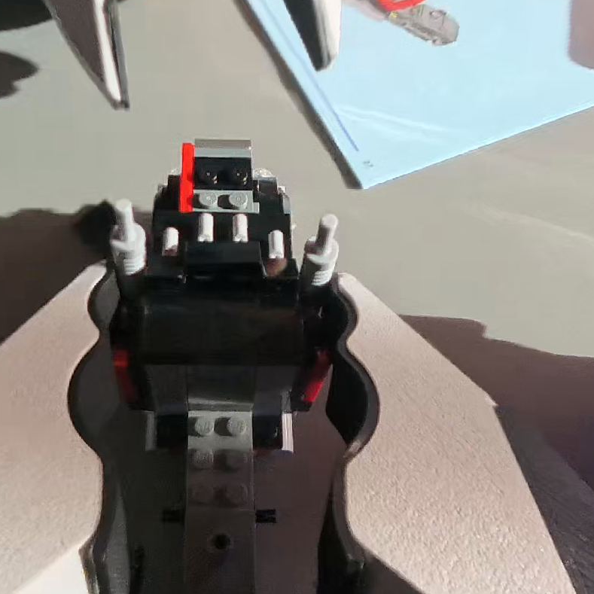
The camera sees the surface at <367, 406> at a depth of 9.7 cm.
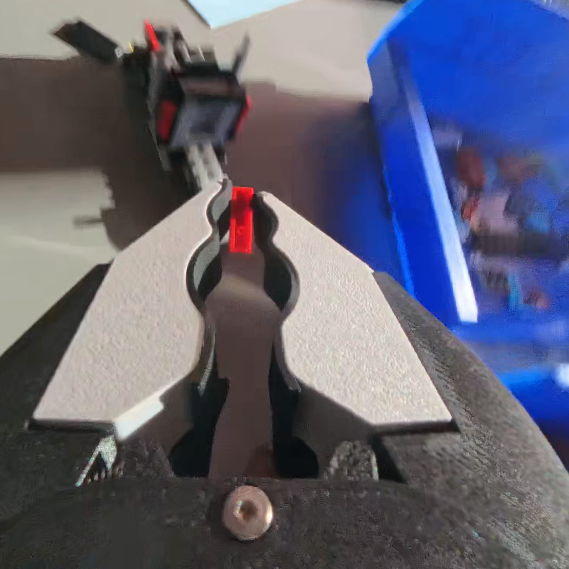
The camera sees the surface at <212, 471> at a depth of 18.9 cm.
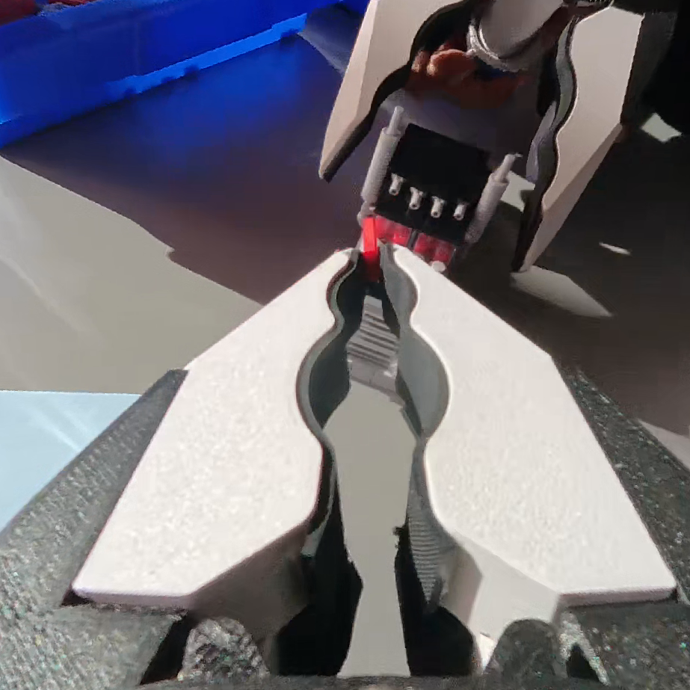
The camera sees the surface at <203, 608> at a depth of 6.6 cm.
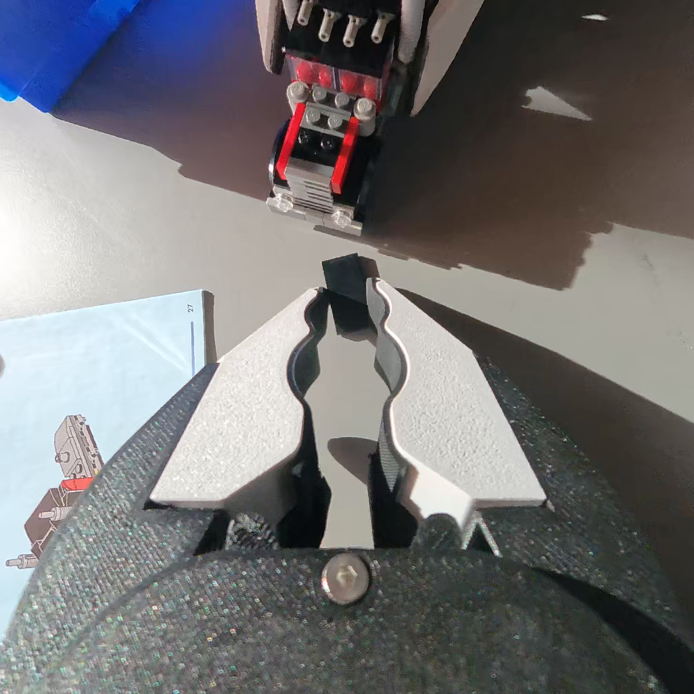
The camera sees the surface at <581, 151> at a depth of 14.9 cm.
